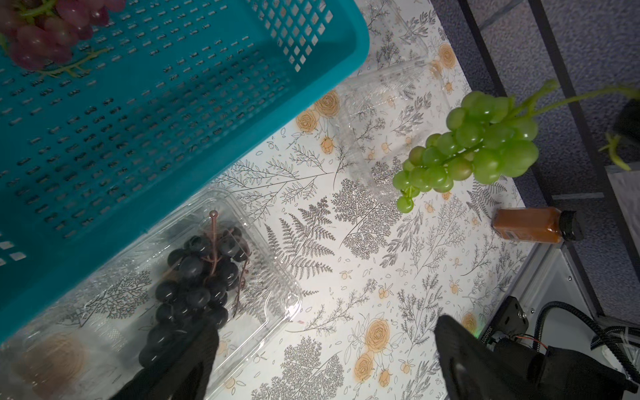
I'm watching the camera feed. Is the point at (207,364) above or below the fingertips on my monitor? below
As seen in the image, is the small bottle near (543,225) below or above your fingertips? above
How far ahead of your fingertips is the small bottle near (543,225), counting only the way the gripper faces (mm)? 229
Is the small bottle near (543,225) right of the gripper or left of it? right
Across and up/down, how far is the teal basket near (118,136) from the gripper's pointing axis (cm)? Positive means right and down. [-19.3, -4.1]
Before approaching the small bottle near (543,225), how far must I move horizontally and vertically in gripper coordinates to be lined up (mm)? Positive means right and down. [340, 103]
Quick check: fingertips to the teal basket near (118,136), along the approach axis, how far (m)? 0.152
